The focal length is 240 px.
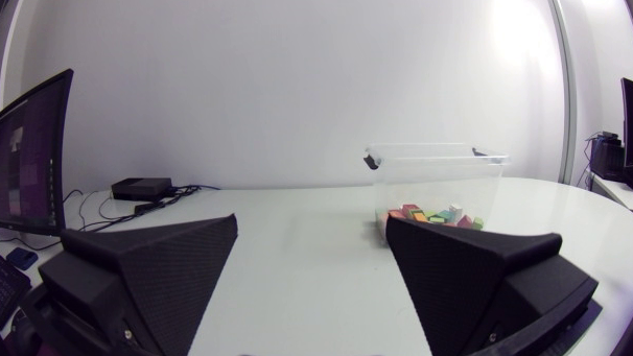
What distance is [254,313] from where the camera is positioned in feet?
0.900

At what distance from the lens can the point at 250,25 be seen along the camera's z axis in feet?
2.170

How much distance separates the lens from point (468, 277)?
0.051 m

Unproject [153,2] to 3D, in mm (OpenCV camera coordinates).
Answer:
(-674, -707, 591)

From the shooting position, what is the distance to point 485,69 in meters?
0.713

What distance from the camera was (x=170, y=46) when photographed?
66.2 cm

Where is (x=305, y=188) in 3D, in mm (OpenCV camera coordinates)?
(-38, 37, 827)

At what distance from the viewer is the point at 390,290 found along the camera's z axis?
31.2 centimetres

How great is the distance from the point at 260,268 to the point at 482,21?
1.167 m

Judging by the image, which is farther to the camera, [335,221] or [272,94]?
[272,94]

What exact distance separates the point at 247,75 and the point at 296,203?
0.448 meters

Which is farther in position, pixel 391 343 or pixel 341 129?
pixel 341 129

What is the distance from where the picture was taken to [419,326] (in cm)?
23.6

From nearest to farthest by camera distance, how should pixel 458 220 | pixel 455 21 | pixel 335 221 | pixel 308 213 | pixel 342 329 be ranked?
pixel 342 329 → pixel 458 220 → pixel 335 221 → pixel 308 213 → pixel 455 21

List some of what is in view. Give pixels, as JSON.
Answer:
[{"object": "container", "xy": [436, 156]}]

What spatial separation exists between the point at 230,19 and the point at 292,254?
77.1 centimetres

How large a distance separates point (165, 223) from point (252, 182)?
35.5 cm

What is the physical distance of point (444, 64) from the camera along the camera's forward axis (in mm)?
712
